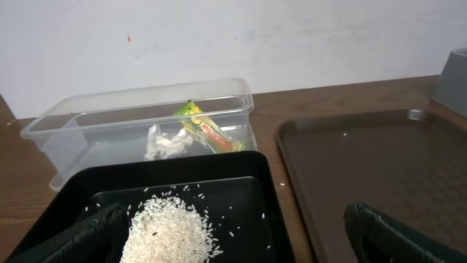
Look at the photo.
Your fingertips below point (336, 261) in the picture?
no
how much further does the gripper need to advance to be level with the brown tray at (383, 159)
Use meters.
0.233 meters
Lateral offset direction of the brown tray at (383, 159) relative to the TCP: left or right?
right
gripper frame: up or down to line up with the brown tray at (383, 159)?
down
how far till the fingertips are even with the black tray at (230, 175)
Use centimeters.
21.4 centimeters
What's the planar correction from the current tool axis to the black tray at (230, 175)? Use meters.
0.006 meters to the left, 0.139 meters down
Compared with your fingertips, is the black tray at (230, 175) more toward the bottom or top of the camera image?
top
